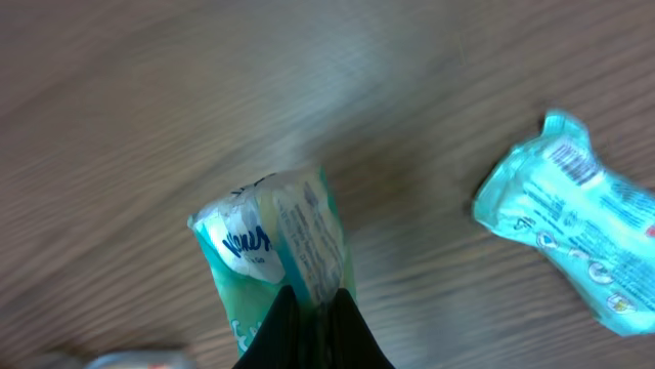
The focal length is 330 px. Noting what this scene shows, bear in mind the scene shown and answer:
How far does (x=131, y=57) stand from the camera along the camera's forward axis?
0.737 feet

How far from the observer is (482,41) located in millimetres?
201

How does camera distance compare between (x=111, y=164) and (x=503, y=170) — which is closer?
(x=503, y=170)

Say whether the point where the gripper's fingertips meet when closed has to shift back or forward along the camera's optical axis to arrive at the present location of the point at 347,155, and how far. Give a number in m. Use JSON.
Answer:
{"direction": "forward", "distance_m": 0.126}

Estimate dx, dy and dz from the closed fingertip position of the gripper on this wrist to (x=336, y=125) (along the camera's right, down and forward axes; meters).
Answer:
(0.008, -0.073, 0.124)

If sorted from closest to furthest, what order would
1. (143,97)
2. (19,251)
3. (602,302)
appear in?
(602,302), (143,97), (19,251)

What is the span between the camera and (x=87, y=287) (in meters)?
0.260

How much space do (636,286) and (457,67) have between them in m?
0.158

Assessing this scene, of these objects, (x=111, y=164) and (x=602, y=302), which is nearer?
(x=602, y=302)

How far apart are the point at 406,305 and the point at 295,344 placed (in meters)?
0.194

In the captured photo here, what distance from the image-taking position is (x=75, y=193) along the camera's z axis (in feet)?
0.810

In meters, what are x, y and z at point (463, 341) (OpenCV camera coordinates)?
(0.099, 0.113, 0.235)

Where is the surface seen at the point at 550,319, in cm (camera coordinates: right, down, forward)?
(15.5, 9.3, 22.5)

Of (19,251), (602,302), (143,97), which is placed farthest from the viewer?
(19,251)

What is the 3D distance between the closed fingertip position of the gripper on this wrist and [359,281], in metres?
0.147

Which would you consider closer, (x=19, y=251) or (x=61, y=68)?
(x=61, y=68)

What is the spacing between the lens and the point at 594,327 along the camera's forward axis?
22.3cm

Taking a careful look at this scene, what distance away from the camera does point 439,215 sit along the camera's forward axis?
22.2 cm

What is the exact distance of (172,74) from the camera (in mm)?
224

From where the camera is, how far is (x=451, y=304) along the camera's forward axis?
231 millimetres

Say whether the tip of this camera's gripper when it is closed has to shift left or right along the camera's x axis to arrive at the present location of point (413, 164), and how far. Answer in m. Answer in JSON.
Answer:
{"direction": "right", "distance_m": 0.059}

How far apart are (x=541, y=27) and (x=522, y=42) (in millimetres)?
13

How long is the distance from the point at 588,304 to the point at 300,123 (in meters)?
0.212

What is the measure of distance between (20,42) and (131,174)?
4.63 inches

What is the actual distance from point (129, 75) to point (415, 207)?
0.705 feet

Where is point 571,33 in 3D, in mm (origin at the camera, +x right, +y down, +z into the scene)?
(146, -89, 195)

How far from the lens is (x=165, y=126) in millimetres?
231
